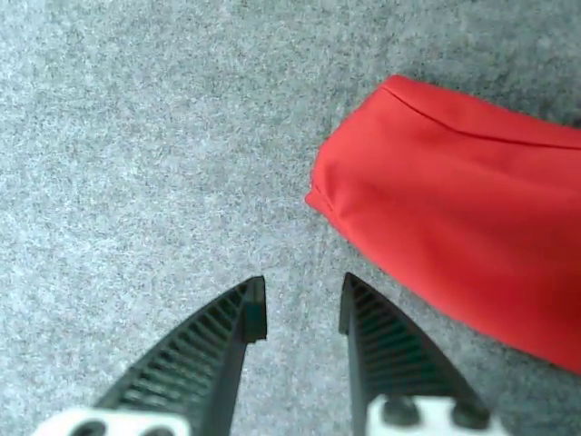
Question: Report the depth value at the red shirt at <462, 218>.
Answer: 17.9 cm

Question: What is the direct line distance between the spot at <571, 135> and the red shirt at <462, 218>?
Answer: 5.5 cm

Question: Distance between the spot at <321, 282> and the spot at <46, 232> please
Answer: 16.8 cm

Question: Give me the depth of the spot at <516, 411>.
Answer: 21.8 cm

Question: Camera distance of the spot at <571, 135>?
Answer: 17.1 cm

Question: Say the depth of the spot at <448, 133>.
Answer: 18.1 cm

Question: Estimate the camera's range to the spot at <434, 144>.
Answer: 18.1 cm

